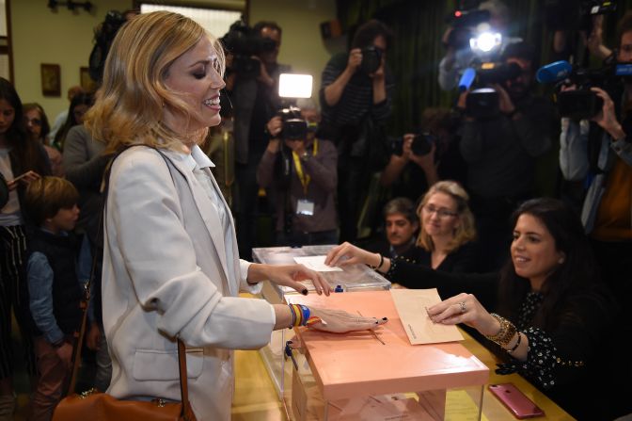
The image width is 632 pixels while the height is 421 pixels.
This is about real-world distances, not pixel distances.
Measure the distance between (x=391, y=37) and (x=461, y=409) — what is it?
2.78m

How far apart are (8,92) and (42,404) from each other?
4.34 feet

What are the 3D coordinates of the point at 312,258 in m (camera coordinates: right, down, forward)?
(-0.01, 0.17, 1.84)

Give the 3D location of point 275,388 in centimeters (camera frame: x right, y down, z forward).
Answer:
(-11, 49, 145)

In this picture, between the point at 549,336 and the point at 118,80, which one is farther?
the point at 549,336

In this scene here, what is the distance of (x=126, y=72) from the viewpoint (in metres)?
1.00

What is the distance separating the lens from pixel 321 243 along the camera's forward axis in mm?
3119

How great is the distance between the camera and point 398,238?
310 cm

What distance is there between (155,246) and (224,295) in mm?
252

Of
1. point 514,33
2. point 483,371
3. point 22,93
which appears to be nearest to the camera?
point 483,371

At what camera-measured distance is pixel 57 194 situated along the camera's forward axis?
2.24 meters

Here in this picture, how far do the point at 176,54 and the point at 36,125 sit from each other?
9.02ft

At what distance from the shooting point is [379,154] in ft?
11.3

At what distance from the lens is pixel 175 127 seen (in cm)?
108

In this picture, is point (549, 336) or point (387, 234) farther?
point (387, 234)

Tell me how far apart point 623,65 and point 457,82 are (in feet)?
4.25

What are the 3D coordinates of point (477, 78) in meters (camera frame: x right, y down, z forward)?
(0.86, -0.70, 2.81)

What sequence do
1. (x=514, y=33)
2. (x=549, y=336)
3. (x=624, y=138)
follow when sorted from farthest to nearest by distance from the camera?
(x=514, y=33) > (x=624, y=138) > (x=549, y=336)

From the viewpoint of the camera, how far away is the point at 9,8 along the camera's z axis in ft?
18.7

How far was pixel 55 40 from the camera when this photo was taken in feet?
19.4

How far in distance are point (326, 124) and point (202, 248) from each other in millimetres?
2450

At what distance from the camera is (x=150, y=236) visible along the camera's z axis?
903 millimetres
